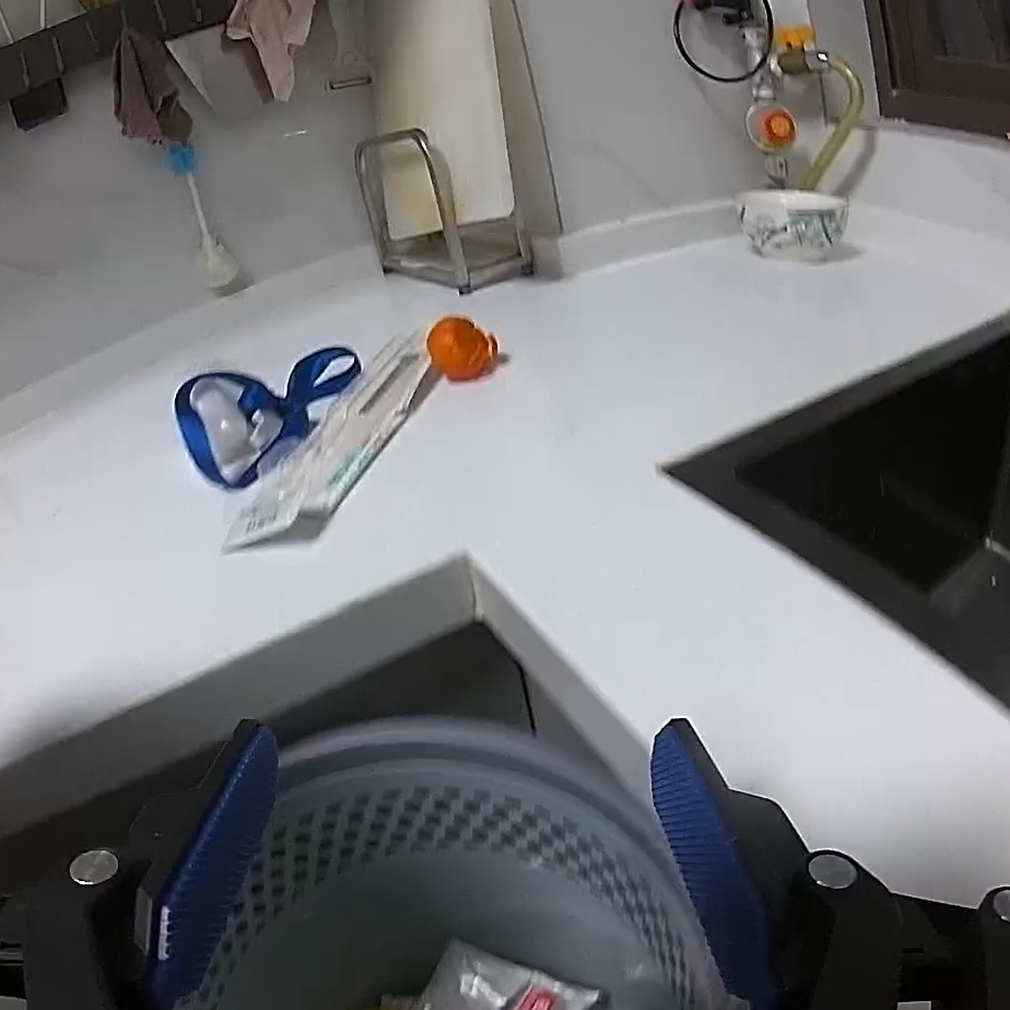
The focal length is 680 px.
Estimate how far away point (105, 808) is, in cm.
26.1
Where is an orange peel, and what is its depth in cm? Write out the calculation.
Pixel: (461, 349)
Edge pixels: (430, 328), (490, 373)
Apparent span = √((490 − 430)² + (373 − 328)²) = 75 px
Physical span ≈ 4.8 cm
Depth = focal length × physical span ÷ apparent span = 680 × 4.8 ÷ 75 = 43.5 cm
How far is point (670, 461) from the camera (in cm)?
29.7
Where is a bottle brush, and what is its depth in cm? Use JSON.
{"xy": [215, 248], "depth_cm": 65.9}
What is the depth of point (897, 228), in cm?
52.0
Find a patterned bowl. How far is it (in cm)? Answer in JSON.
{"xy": [795, 226], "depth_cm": 49.1}
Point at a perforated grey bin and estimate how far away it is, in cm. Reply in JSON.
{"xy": [352, 838], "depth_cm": 32.4}
